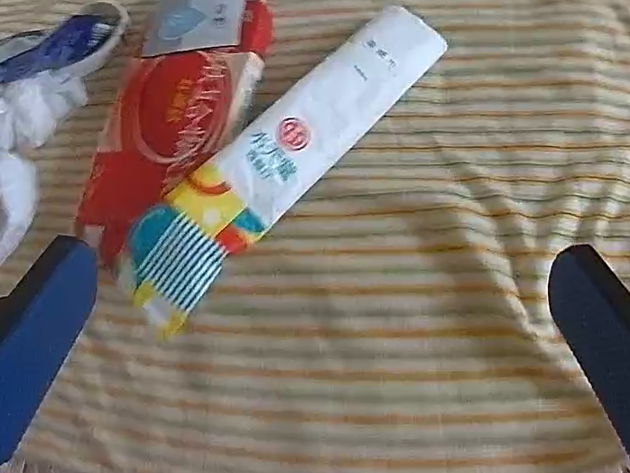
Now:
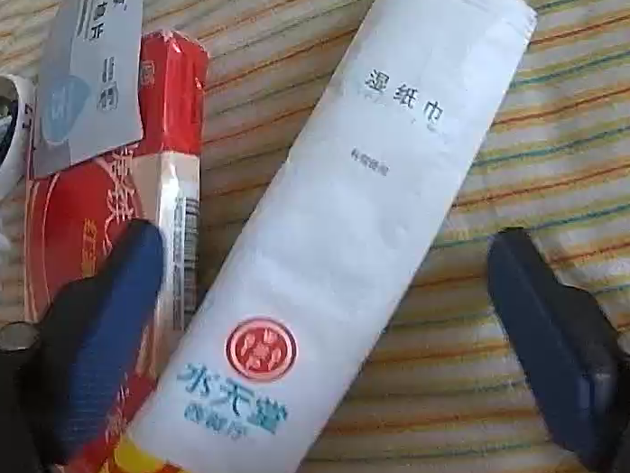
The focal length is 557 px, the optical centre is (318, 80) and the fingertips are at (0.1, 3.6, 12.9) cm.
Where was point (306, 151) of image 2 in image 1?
[333, 59]
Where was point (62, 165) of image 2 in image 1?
[170, 51]
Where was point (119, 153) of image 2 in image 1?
[218, 50]
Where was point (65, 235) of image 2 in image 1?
[163, 85]
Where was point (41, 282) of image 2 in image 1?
[131, 111]
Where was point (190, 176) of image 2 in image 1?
[258, 68]
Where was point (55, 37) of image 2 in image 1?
out of view
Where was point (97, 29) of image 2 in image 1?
out of view
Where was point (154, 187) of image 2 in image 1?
[241, 67]
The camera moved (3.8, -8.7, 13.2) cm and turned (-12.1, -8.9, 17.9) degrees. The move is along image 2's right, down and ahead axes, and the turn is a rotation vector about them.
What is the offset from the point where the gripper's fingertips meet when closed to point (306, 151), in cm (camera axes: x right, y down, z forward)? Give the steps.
Same point in image 1: (333, 59)
Lens distortion: small
Corrected for the turn = (333, 59) rotated by (12.1, 8.9, -17.9) degrees = (395, -79)
Shift in y = -79 − 151 = -230 px
Pixels from centre = -79 − 80 = -159 px
Depth = (focal length × move down − pixels from centre × move ahead) ÷ shift = (557 × (-8.7) − (-159) × 13.2) ÷ (-230) = (-4845.9 − (-2098.8)) ÷ (-230) = -2747.1 ÷ (-230) = 11.9 cm
Right of the camera = (x − centre x) × depth ÷ focal length = (306 − 318) × 11.9 ÷ 557 = -0.3 cm
Down from the camera = (y − centre y) × depth ÷ focal length = (151 − 80) × 11.9 ÷ 557 = 1.5 cm
Offset = (right, down, depth) − fingertips = (-0.3, 1.5, 11.9) − (0.1, 3.6, 12.9) = (-0.4, -2.1, -1.0) cm
Is that point where the fingertips would close? no
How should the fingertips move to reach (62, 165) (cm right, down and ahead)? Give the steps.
Same point in image 1: (170, 51)
Lens distortion: significant, but it mostly cancels in the depth
Corrected for the turn = (170, 51) rotated by (12.1, 8.9, -17.9) degrees = (236, -32)
Shift in y = -32 − 165 = -197 px
Pixels from centre = -32 − 80 = -112 px
Depth = (focal length × move down − pixels from centre × move ahead) ÷ shift = (557 × (-8.7) − (-112) × 13.2) ÷ (-197) = (-4845.9 − (-1478.4)) ÷ (-197) = -3367.5 ÷ (-197) = 17.1 cm
Right of the camera ≈ -8.6 cm
Down from the camera ≈ 2.8 cm
Offset = (right, down, depth) − fingertips = (-8.6, 2.8, 17.1) − (0.1, 3.6, 12.9) = (-8.7, -0.8, 4.2) cm
Is that point where the fingertips would close? no
